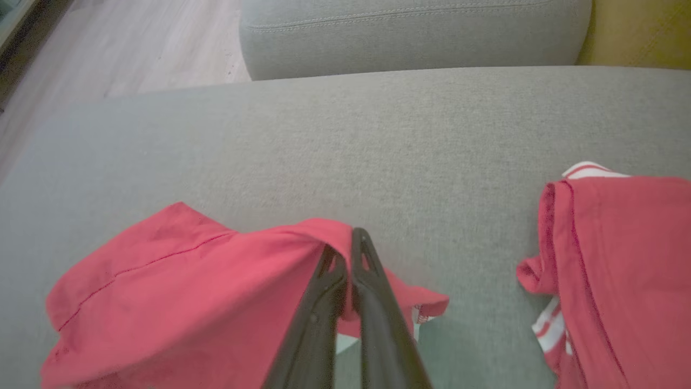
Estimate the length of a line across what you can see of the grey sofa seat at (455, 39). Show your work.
Physical size ≈ 54.2 cm
Endpoints: (241, 39), (583, 39)
Size in pixels = 583 - 241 = 342 px
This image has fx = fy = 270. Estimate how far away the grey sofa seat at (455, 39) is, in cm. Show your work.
Depth = focal length × physical size / size in pixels = 270 × 54.2 / 342 = 42.8 cm
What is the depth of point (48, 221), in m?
0.340
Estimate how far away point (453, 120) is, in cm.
24.7
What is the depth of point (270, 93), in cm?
32.9
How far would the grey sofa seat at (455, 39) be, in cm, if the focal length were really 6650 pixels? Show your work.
Depth = focal length × physical size / size in pixels = 6650 × 54.2 / 342 = 1053.9 cm
